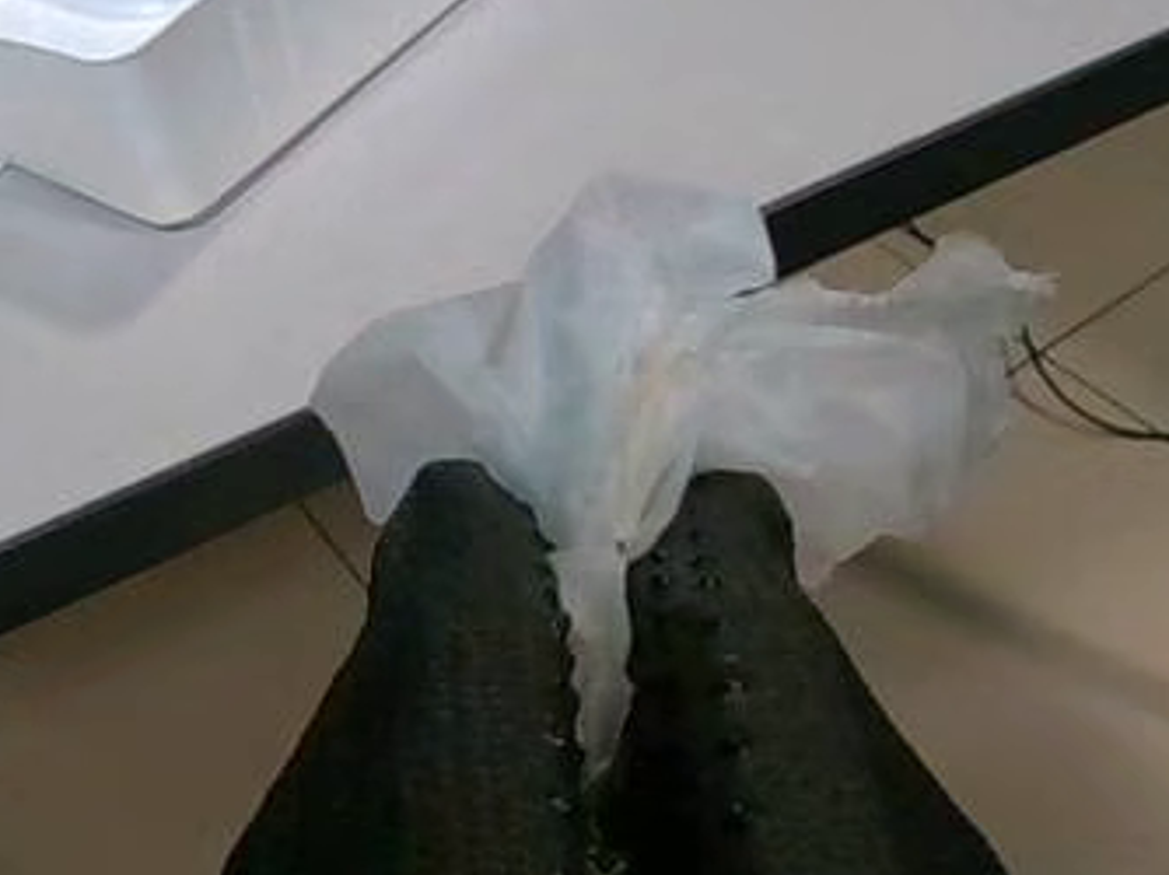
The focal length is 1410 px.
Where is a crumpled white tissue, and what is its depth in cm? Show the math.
Location: (705, 362)
Endpoints: (567, 212), (838, 565)
Apparent span = √((838 - 567)² + (565 - 212)²) = 445 px
Actual span ≈ 3.0 cm
Depth = focal length × actual span / apparent span = 1410 × 3.0 / 445 = 9.5 cm
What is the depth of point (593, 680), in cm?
7.8
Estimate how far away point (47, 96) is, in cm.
22.0
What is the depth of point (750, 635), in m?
0.07
